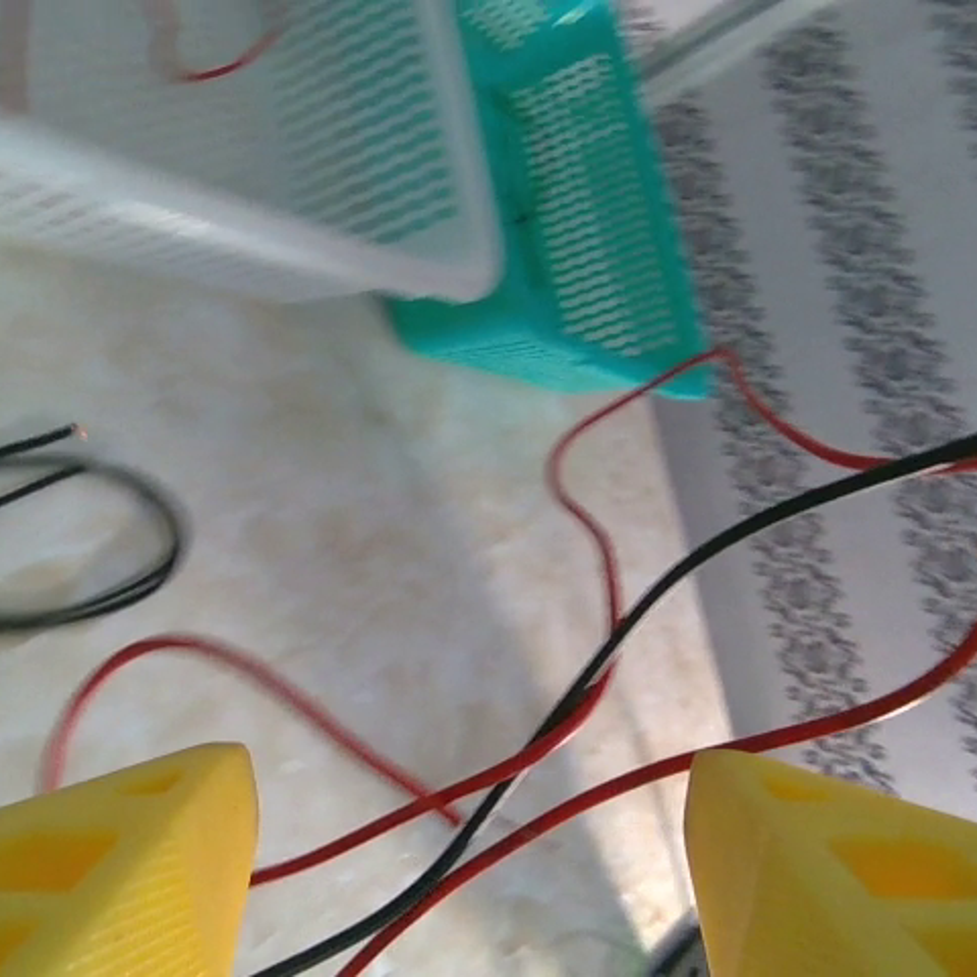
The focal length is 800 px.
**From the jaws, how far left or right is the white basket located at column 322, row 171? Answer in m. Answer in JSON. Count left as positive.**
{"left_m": 0.076}

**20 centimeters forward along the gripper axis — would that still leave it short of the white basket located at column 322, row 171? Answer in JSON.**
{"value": true}

